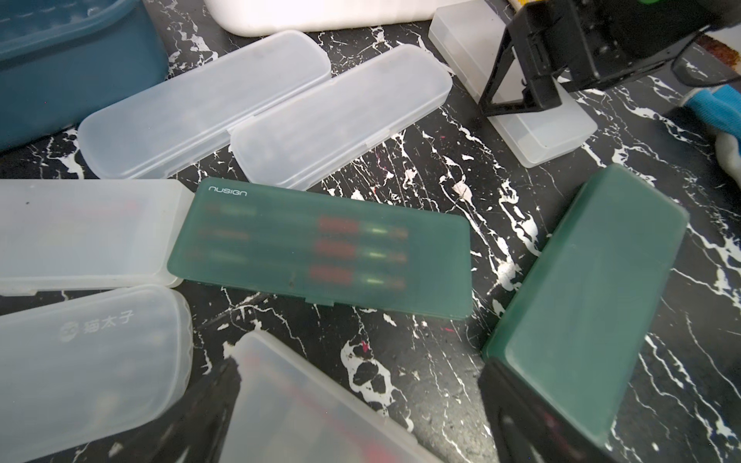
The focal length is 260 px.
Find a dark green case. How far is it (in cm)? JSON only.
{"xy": [328, 249], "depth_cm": 17.8}
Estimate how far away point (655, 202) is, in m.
0.21
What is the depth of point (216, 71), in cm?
24.0
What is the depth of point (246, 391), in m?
0.16
